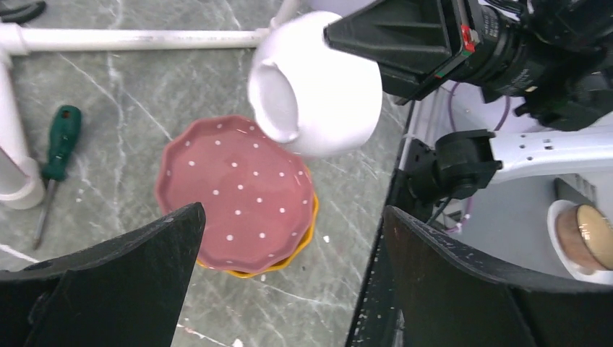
**Question:** What's the approach distance from the fingertips to the pink dotted plate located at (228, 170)?
A. 69.6 cm B. 34.3 cm C. 8.3 cm D. 16.9 cm
**Answer:** D. 16.9 cm

**Question:** Should the TCP slide left or right to align with the pink dotted plate?
A. left B. right
**Answer:** A. left

